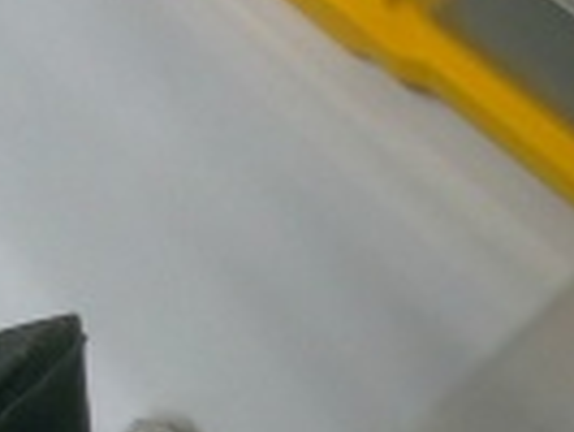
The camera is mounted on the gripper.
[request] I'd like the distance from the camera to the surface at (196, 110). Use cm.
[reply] 32.4
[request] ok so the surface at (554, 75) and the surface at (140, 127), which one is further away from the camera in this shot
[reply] surface at (140, 127)
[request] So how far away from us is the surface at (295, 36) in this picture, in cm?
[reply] 33.1
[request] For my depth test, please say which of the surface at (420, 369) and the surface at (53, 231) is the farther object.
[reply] surface at (53, 231)
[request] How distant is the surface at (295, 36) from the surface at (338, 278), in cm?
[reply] 9.3
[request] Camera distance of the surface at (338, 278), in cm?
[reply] 28.5
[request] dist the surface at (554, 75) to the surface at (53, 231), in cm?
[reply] 16.4
